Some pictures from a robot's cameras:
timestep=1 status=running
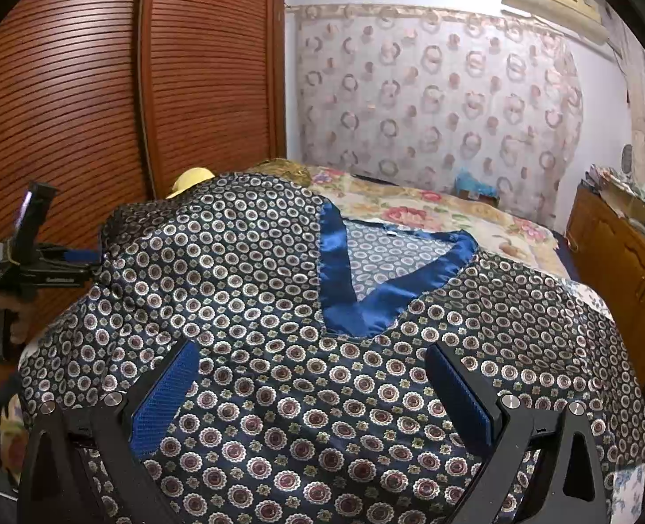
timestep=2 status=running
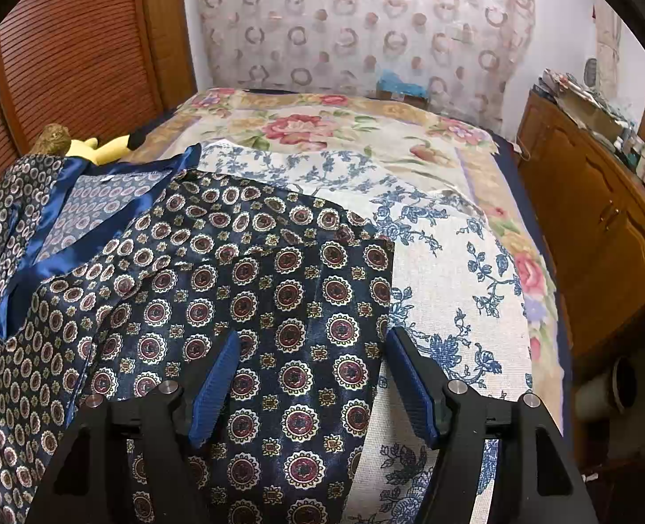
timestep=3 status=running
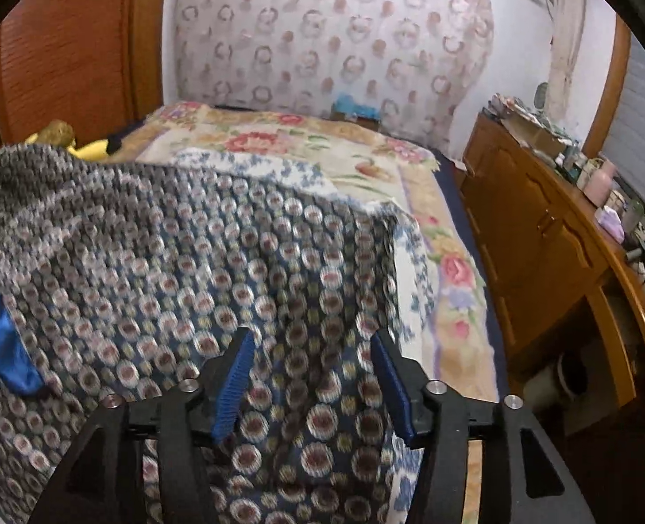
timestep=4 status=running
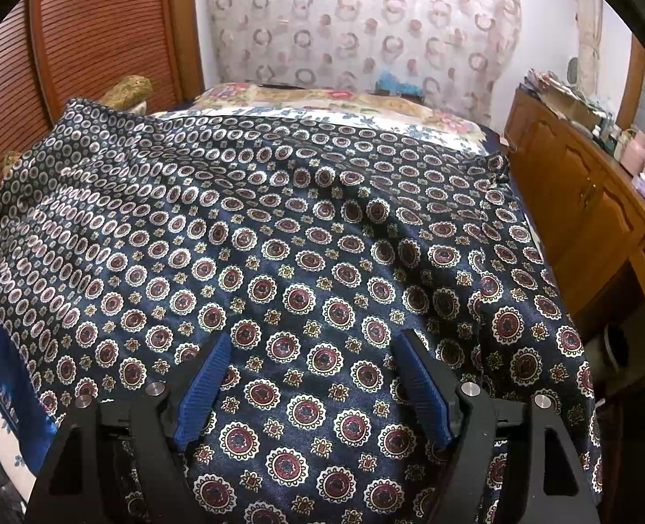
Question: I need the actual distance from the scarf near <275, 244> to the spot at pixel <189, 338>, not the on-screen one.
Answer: approximately 66 mm

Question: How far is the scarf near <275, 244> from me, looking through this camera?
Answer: approximately 145 mm

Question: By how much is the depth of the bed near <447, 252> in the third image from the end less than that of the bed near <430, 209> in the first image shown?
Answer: 1032 mm

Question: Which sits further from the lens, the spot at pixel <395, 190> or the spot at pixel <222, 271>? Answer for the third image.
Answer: the spot at pixel <395, 190>

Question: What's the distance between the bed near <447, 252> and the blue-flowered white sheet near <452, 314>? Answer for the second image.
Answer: approximately 44 mm

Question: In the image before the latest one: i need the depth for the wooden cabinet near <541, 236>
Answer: approximately 898 mm

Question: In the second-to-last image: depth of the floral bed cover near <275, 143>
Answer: approximately 1002 mm

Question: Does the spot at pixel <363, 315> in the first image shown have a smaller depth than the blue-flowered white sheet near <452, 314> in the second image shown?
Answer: no

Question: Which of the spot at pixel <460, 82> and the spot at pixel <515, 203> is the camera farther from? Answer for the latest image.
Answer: the spot at pixel <460, 82>

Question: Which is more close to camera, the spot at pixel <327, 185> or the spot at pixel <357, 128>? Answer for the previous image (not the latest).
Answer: the spot at pixel <327, 185>

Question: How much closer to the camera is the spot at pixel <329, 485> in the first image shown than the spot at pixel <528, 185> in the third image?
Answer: 898 mm

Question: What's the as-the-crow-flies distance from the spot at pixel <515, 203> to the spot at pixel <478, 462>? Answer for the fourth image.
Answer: approximately 171 mm

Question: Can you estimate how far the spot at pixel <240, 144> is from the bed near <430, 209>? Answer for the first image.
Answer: approximately 917 mm

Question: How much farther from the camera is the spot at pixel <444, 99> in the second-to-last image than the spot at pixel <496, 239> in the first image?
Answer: 524 mm

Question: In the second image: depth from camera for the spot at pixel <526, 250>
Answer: approximately 531 mm

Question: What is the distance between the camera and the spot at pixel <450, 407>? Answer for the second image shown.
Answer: approximately 67 mm

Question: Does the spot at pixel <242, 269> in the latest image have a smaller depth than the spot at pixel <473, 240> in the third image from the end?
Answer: yes

